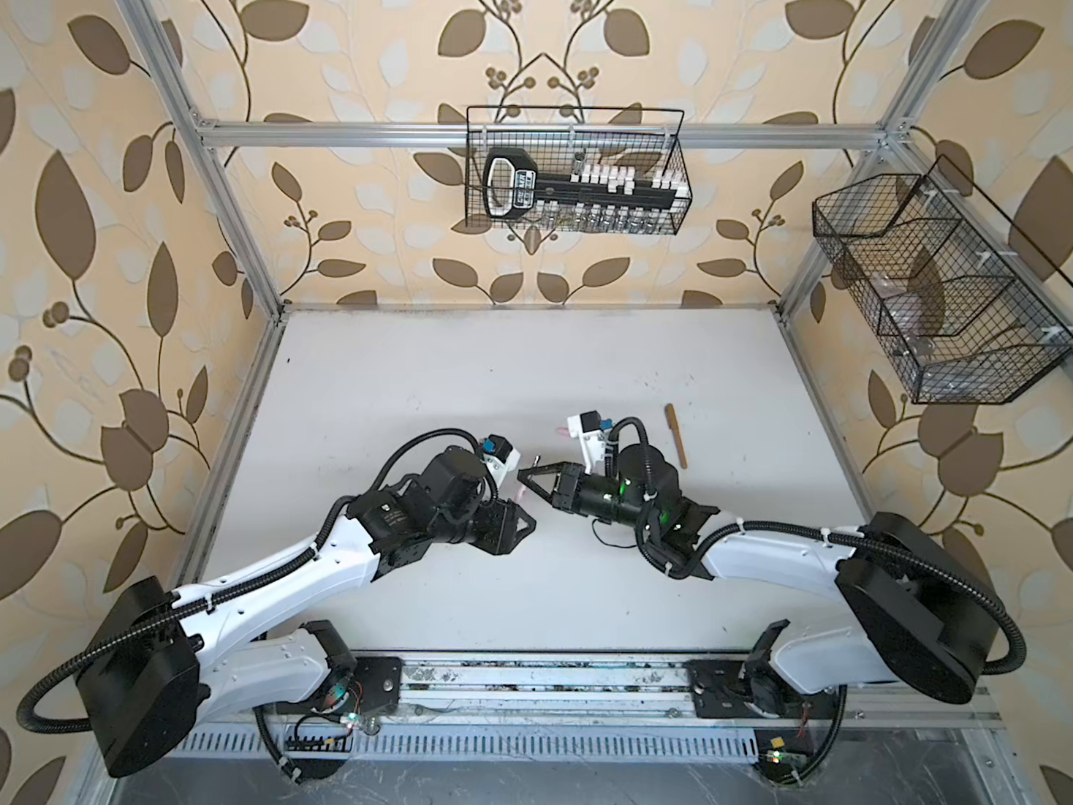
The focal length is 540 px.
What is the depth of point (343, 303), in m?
1.26
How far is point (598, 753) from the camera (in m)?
0.71
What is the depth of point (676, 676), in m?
0.76
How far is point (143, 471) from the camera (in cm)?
84.6
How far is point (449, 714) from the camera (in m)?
0.73
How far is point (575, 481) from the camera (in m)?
0.71
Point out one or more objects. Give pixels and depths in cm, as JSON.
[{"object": "aluminium base rail", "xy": [441, 708], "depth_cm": 73.9}]
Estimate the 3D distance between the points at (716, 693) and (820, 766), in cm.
13.9
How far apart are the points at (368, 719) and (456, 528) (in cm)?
30.5
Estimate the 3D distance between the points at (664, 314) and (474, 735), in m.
0.89
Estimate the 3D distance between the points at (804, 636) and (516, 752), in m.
0.39
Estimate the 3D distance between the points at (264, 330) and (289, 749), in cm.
83.9
